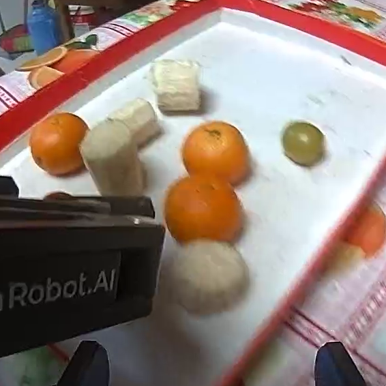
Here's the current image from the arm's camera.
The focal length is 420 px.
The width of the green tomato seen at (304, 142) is 1.0 in.
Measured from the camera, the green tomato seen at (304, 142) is 8.6 in away.
